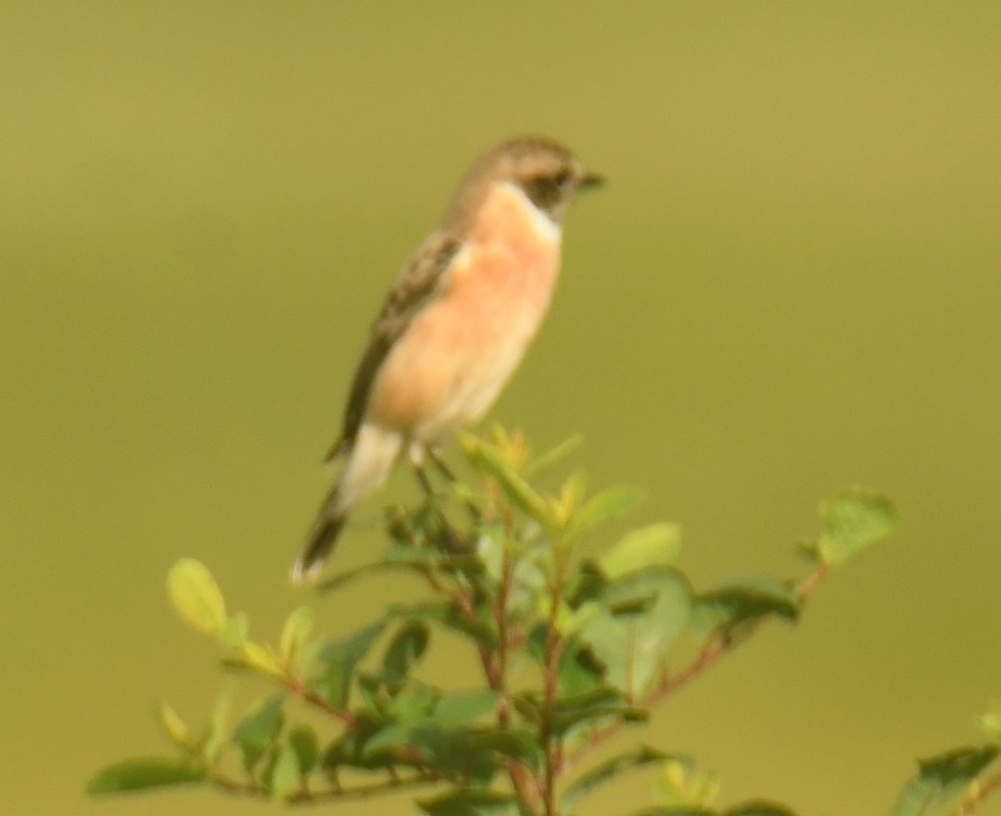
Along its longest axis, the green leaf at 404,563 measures 1.6 in.
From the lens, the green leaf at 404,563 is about 24.5 in away.
